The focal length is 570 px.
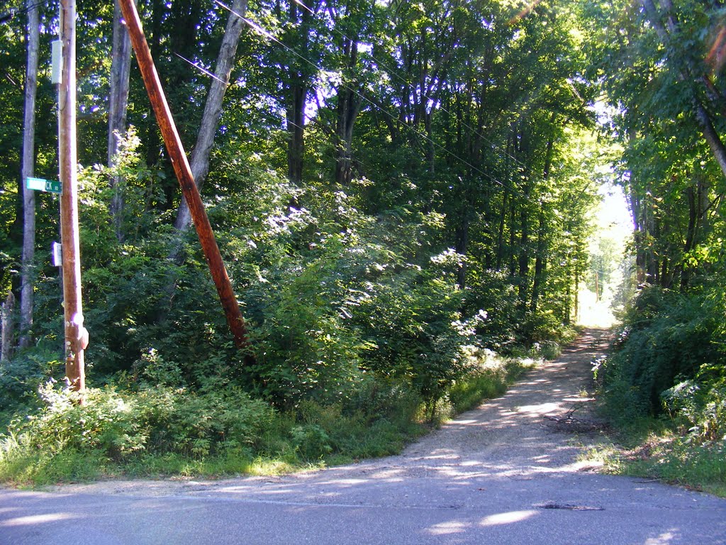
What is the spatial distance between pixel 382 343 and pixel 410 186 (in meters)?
9.83

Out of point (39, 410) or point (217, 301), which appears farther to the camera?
point (217, 301)

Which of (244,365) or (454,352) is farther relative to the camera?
(454,352)

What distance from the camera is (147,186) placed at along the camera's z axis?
15.4m

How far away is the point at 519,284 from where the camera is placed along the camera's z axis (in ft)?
113

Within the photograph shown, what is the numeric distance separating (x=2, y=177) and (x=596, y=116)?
88.1 feet

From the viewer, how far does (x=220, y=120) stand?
18.7 meters

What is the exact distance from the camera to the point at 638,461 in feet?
30.0

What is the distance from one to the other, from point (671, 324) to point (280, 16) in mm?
16526

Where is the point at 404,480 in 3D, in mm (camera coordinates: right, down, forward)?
(586, 2930, 8102)

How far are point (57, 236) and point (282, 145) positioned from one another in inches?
372

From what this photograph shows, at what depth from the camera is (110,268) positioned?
40.8 ft

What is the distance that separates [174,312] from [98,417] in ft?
15.7

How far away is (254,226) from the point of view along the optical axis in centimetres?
1609

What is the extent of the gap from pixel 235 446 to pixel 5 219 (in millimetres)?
18887

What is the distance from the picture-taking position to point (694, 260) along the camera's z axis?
1772 cm

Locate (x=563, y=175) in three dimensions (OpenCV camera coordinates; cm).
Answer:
(1341, -648, 3838)

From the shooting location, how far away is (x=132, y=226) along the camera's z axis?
13594 millimetres

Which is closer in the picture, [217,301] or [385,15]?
[217,301]

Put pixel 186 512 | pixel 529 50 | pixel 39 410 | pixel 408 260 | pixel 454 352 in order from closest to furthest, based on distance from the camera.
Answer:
pixel 186 512
pixel 39 410
pixel 454 352
pixel 408 260
pixel 529 50

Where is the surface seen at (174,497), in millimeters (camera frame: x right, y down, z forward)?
(-2107, 2520, 6418)

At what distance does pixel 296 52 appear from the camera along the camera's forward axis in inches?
769

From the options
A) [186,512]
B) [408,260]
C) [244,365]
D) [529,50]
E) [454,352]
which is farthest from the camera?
[529,50]
